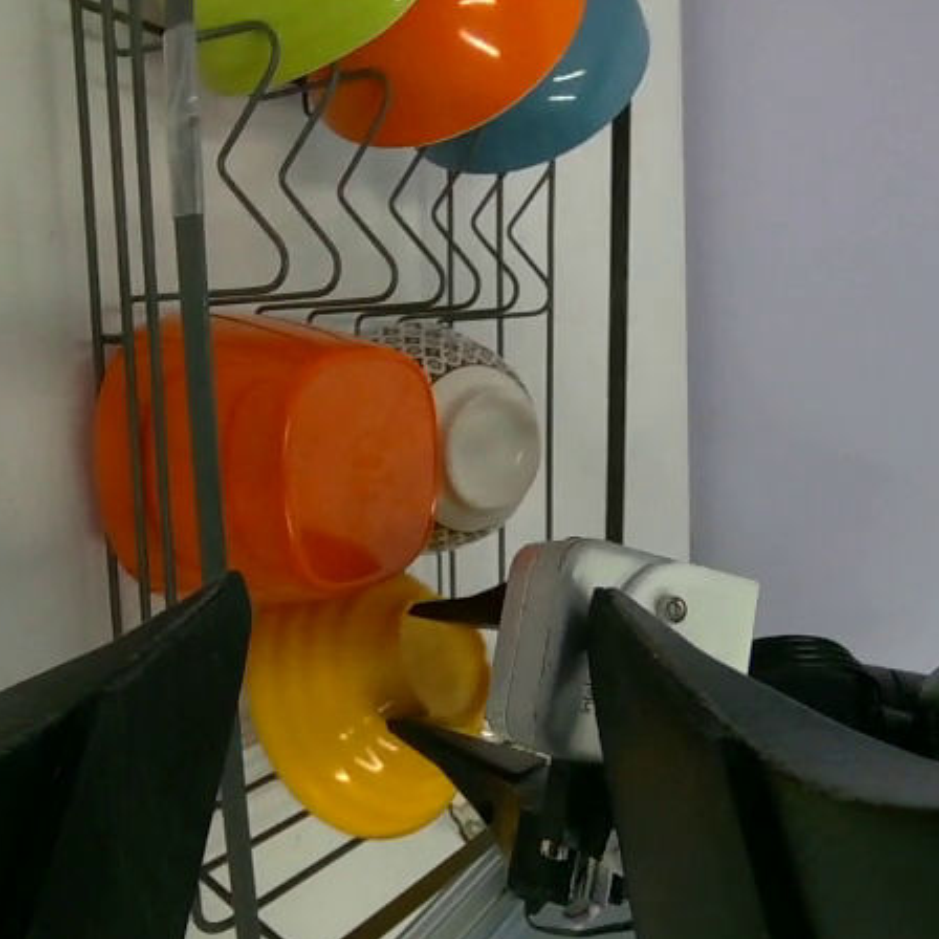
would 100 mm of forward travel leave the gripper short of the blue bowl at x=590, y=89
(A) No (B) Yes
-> B
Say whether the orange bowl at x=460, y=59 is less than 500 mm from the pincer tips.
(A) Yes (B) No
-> A
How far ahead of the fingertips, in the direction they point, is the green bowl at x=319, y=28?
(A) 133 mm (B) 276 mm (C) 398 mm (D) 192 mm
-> D
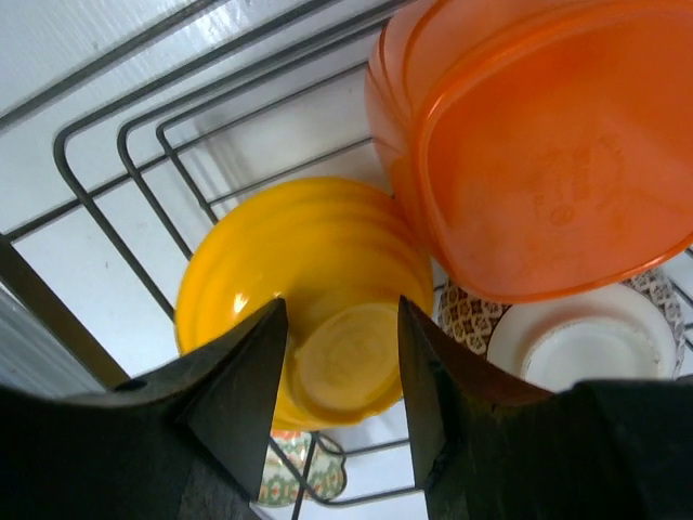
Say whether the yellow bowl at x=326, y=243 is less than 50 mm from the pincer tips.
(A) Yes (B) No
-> A
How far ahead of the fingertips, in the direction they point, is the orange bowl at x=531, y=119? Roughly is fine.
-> 15 mm
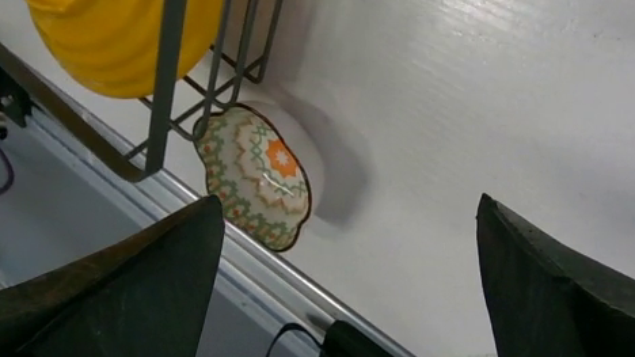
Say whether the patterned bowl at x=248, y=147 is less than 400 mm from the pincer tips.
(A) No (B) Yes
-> B
